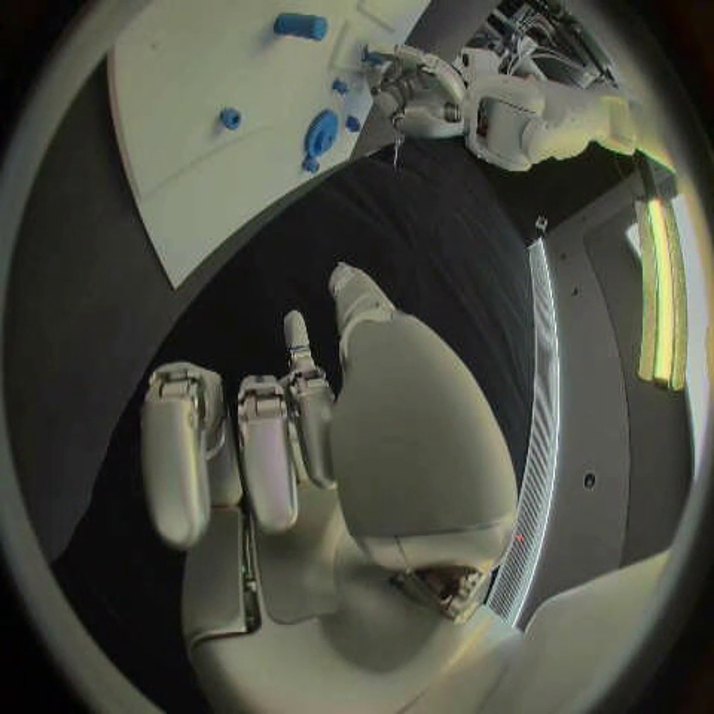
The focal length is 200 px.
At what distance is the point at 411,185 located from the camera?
0.961 metres

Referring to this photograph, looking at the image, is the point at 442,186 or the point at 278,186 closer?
the point at 278,186

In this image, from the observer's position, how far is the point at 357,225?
713 mm

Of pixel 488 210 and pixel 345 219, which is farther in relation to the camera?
pixel 488 210

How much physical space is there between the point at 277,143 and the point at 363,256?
0.544 metres

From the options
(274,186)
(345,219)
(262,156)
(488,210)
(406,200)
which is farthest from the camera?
(488,210)

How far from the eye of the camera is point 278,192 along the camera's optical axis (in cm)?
25.5

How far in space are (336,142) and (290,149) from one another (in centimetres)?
12.3

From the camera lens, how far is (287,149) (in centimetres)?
20.1

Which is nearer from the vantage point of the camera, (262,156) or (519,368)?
(262,156)

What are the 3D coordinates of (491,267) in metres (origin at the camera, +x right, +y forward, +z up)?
(1.027, 1.204, 0.522)

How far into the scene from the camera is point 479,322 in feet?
3.224

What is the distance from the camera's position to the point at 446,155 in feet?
4.573

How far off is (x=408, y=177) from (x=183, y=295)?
3.970 feet

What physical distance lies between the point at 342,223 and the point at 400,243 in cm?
27.7

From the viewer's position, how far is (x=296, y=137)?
0.642 feet

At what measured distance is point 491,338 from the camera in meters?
1.016

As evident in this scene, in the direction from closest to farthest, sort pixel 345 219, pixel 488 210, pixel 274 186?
pixel 274 186 → pixel 345 219 → pixel 488 210

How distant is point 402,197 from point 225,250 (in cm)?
94.9

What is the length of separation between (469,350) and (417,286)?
0.386 meters

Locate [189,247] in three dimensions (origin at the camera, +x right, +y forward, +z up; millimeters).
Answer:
(-178, 167, 96)

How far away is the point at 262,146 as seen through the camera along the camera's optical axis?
163mm

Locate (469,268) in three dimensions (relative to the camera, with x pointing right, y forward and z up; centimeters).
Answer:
(70.9, 104.1, 42.1)
